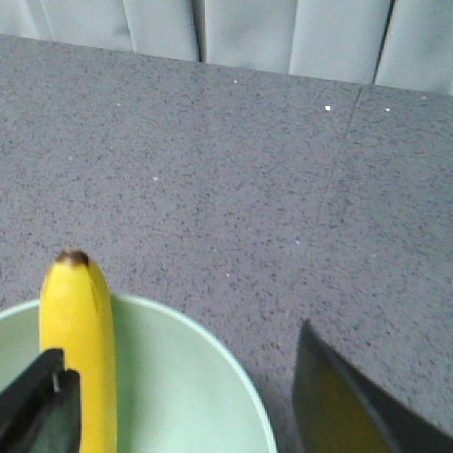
Someone directly in front of the camera, looking back at it, wants to face the banana at (75, 315). Should they turn right or left? Right
The banana at (75, 315) would fall on which page of a book spread, right or left, if the image is printed mirrored? Right
